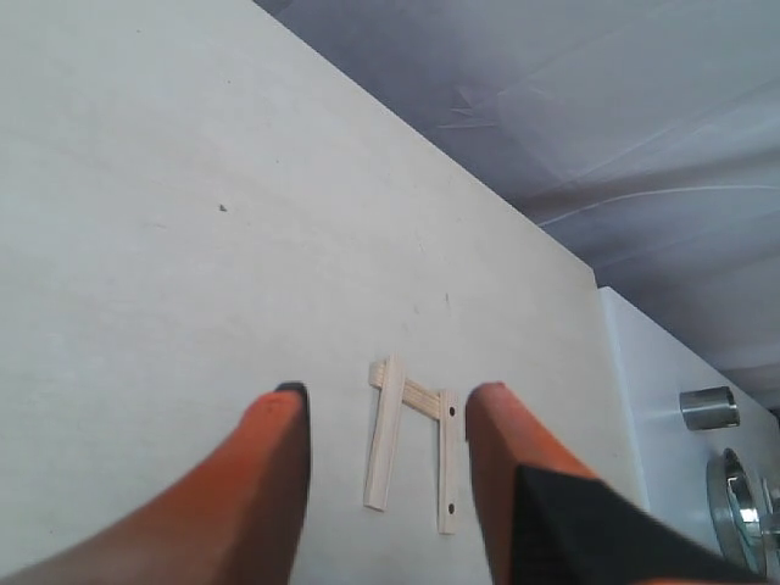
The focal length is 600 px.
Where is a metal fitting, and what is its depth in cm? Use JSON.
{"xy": [711, 408], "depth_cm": 110.6}
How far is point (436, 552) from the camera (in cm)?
45.9
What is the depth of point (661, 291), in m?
1.25
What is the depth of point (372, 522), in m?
0.41
